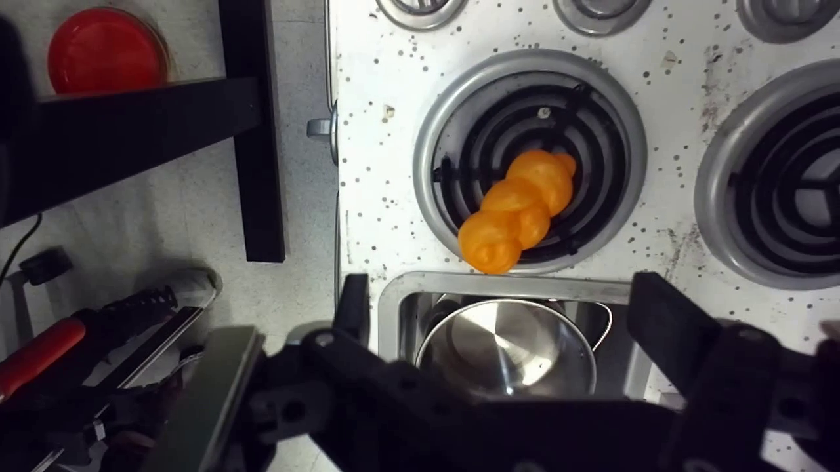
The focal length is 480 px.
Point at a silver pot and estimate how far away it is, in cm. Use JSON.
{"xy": [505, 348], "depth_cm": 37.7}
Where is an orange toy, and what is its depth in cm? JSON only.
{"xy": [518, 202], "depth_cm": 25.9}
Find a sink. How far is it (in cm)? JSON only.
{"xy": [564, 289], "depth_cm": 31.6}
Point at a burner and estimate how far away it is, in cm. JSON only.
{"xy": [610, 164], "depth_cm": 27.5}
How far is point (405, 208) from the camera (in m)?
0.306
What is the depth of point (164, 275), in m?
1.007
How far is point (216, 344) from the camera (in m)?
0.105
